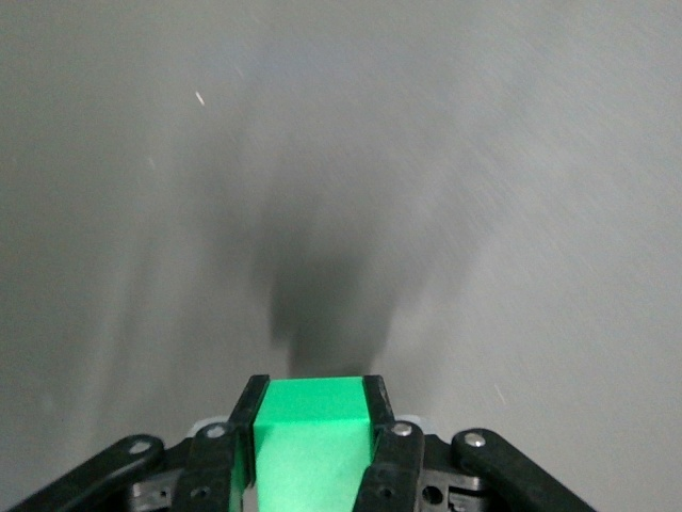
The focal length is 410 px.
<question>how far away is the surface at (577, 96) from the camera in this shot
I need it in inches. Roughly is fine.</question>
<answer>6 inches</answer>
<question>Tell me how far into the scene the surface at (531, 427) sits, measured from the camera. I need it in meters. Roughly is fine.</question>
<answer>0.18 meters</answer>
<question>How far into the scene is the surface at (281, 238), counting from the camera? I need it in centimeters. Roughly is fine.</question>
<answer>18 centimeters</answer>
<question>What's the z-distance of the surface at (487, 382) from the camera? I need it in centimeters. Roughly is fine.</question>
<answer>18 centimeters</answer>
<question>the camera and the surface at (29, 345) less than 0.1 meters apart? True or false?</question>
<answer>False</answer>
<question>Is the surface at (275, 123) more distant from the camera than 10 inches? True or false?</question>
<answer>False</answer>
